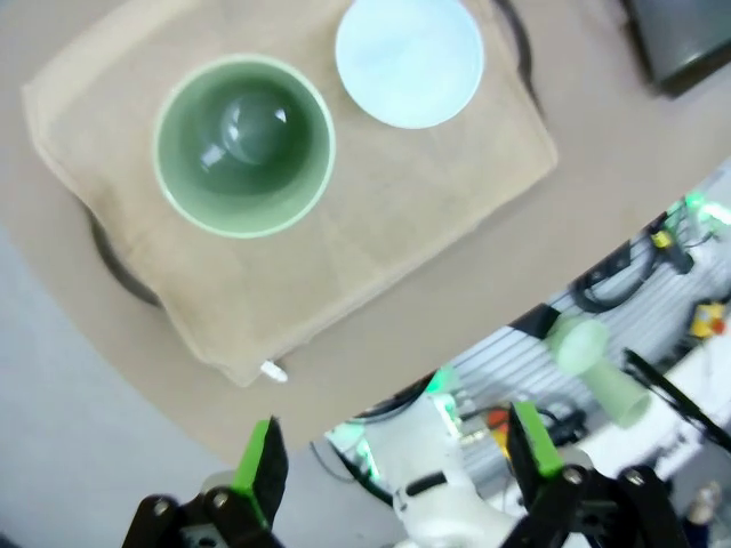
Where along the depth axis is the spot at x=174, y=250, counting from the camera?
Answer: 349mm.
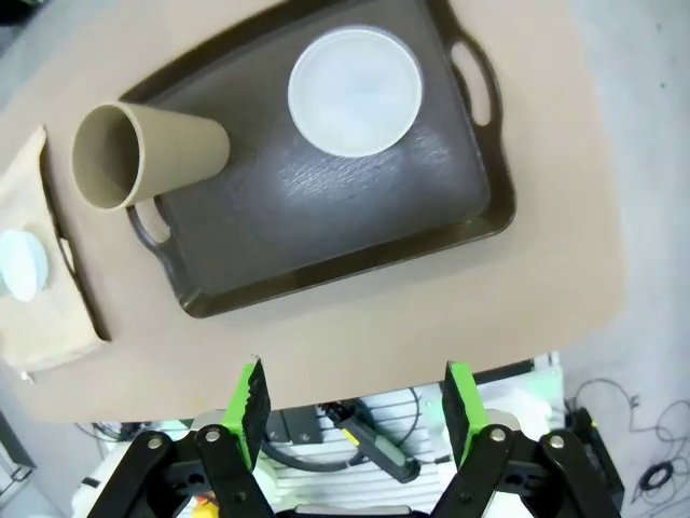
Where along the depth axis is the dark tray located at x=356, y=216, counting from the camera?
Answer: 400mm.
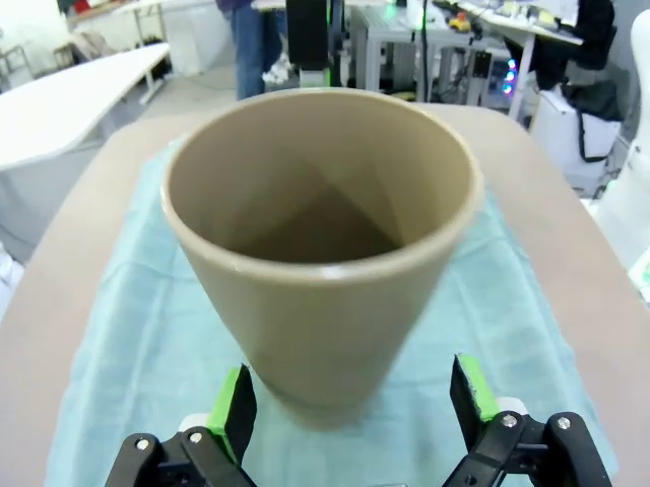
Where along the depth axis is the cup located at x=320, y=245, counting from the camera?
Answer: 153mm.
